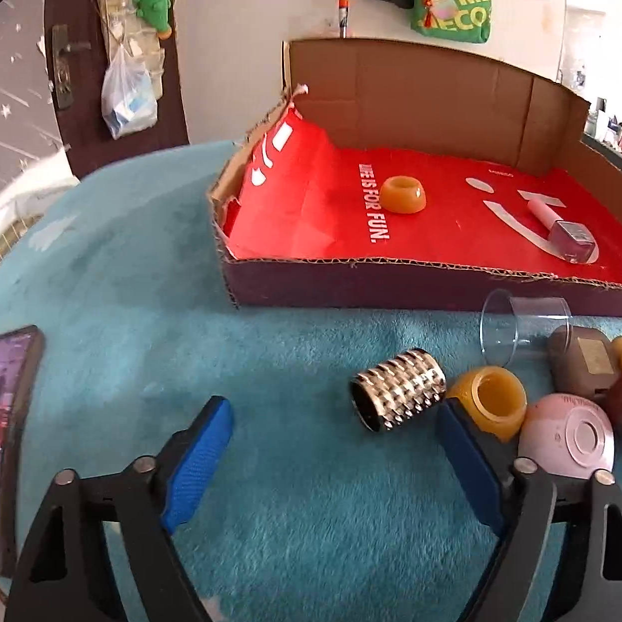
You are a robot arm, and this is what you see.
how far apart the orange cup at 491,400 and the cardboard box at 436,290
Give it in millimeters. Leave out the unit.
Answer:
56
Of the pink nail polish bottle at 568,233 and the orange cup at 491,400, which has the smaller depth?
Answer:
orange cup
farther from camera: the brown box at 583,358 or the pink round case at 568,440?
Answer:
brown box
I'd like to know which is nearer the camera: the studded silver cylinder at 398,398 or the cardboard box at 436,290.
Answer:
studded silver cylinder
